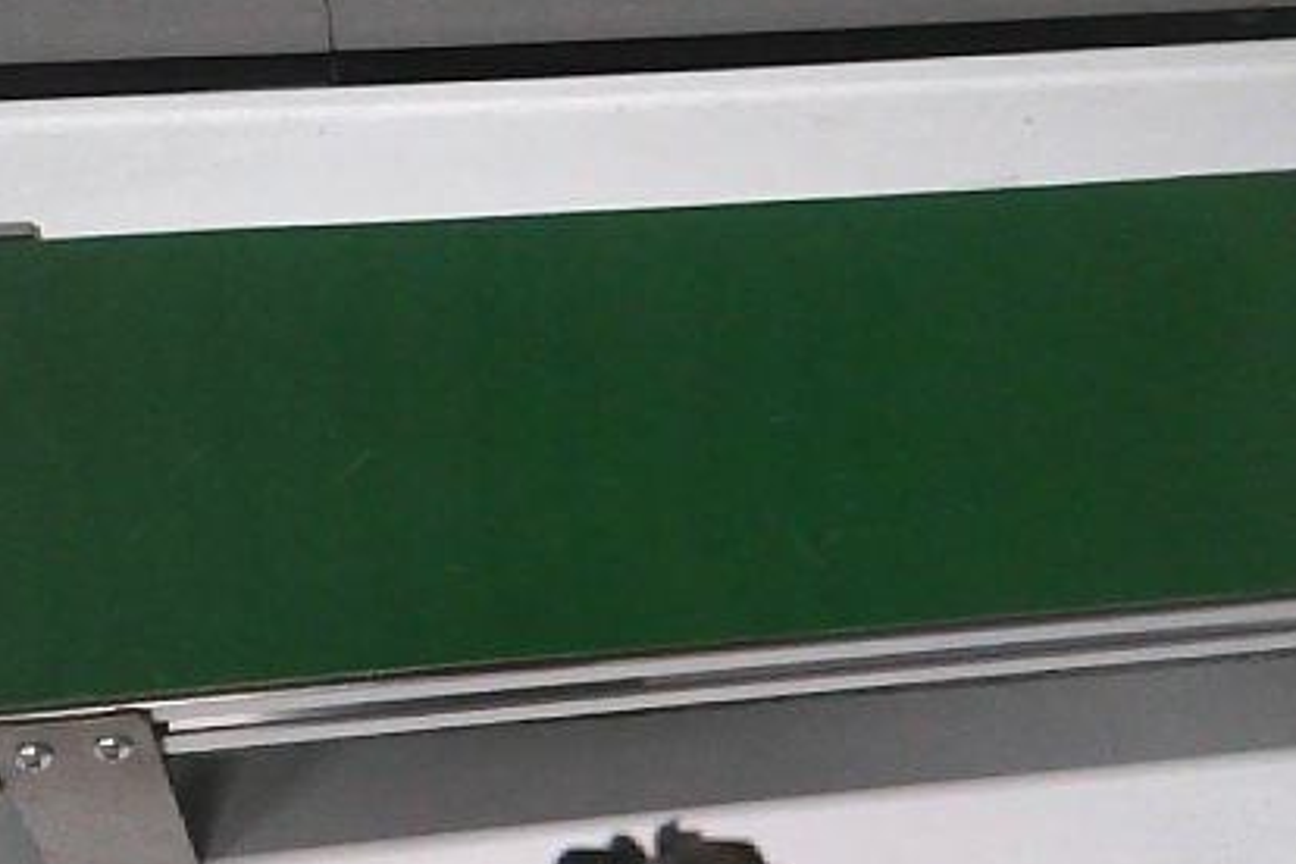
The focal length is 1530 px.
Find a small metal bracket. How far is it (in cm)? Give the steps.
Location: (86, 774)
Opposite edges: (23, 818), (165, 771)
Apparent size = √((165 − 23)² + (818 − 771)²) = 150 px
True size ≈ 3.5 cm
Depth = focal length × true size / apparent size = 1530 × 3.5 / 150 = 35.7 cm
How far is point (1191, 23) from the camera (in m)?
0.629
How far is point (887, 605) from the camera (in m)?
0.348
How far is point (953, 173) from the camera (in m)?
0.565
